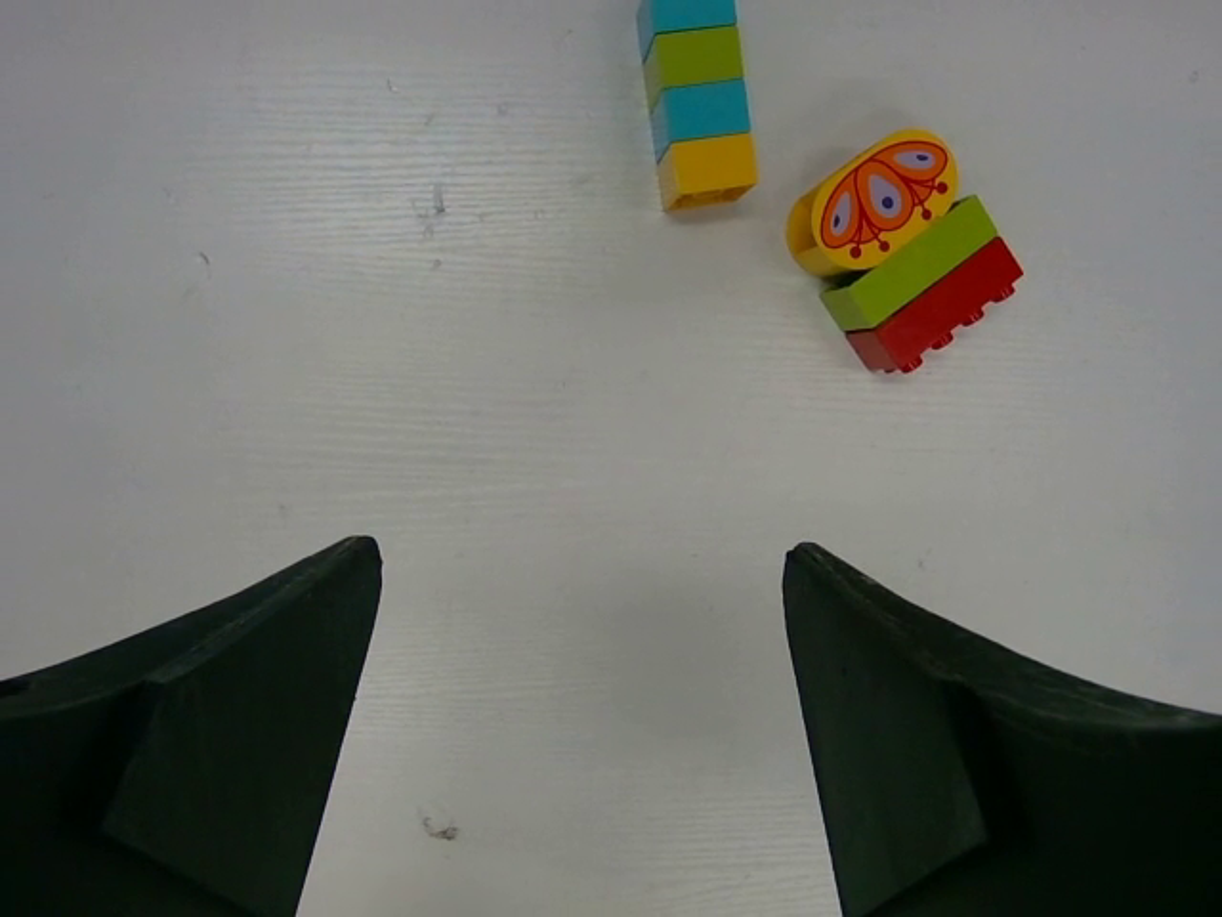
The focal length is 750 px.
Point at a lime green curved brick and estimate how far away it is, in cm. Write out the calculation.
Location: (871, 297)
Opposite edges: (899, 248), (927, 289)
Size in the image = sqrt((927 - 899)^2 + (289 - 248)^2) = 50 px
Physical size ≈ 2.0 cm
Distance from the camera = focal length * physical size / size in the image = 750 * 2.0 / 50 = 30.0 cm
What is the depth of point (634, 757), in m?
0.34
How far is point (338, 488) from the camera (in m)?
0.31
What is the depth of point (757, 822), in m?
0.35
